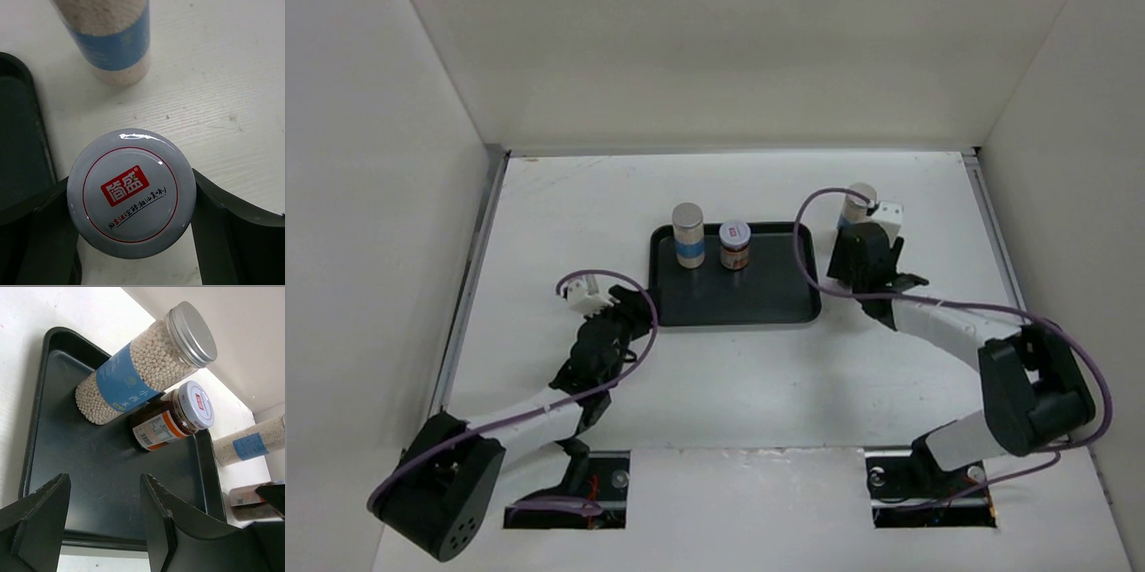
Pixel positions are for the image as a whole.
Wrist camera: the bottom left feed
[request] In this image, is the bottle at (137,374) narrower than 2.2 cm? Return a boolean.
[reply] False
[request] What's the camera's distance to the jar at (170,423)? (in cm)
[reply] Roughly 31.4 cm from the viewpoint.
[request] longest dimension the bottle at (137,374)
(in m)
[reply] My estimate is 0.154 m.
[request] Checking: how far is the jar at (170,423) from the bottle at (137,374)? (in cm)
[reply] I'd say 9.4 cm.
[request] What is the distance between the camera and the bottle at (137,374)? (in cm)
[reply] About 24.4 cm.
